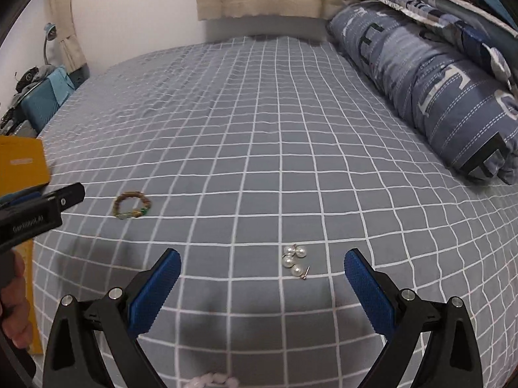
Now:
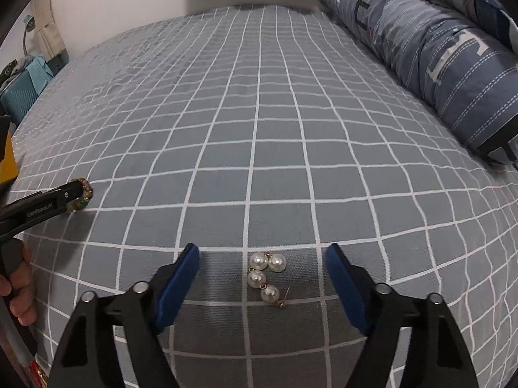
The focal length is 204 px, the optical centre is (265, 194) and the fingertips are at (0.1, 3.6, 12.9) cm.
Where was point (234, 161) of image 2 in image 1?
[267, 187]
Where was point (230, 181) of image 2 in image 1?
[266, 201]
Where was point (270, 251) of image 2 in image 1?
[296, 244]
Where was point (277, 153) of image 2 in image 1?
[298, 182]
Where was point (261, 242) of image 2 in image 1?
[290, 239]
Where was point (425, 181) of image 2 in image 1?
[405, 199]
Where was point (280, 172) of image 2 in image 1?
[301, 194]
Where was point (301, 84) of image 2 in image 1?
[313, 122]
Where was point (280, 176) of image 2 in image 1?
[301, 196]
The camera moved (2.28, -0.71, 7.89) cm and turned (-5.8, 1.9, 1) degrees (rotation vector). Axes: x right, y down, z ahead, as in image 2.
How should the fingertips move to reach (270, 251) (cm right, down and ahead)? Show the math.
Same point in image 1: (296, 244)
Lens distortion: small
Corrected for the turn = (296, 244) rotated by (5.8, -1.9, -1) degrees = (289, 222)
Shift in y = 222 - 251 = -29 px
Pixels from centre = 222 - 194 = 28 px
Depth = (focal length · move down - pixels from centre · move ahead) / shift = (204 · (-0.71) - 28 · 7.89) / (-29) = (-144.84 - 220.92) / (-29) = -365.76 / (-29) = 12.6 cm
Right of the camera = (x - centre x) · depth / focal length = (270 - 265) · 12.6 / 204 = 0.3 cm
Down from the camera = (y - centre y) · depth / focal length = (251 - 194) · 12.6 / 204 = 3.5 cm
From the fingertips = (right, down, depth) - fingertips = (0.3, 3.5, 12.6) - (0.1, 3.6, 12.9) = (0.2, -0.1, -0.3) cm
Between the fingers? yes
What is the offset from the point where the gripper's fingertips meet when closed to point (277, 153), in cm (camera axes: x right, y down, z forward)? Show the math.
Same point in image 1: (298, 182)
Lens distortion: small
Corrected for the turn = (298, 182) rotated by (5.8, -1.9, -1) degrees = (291, 161)
Shift in x = 291 - 277 = 14 px
Pixels from centre = 291 - 265 = 26 px
Depth = (focal length · move right - pixels from centre · move ahead) / shift = (204 · 2.28 - 26 · 7.89) / 14 = (465.12 - 205.14) / 14 = 259.98 / 14 = 18.6 cm
Right of the camera = (x - centre x) · depth / focal length = (277 - 265) · 18.6 / 204 = 1.1 cm
Down from the camera = (y - centre y) · depth / focal length = (153 - 194) · 18.6 / 204 = -3.7 cm
From the fingertips = (right, down, depth) - fingertips = (1.1, -3.7, 18.6) - (0.1, 3.6, 12.9) = (1.0, -7.3, 5.7) cm
Between the fingers? no
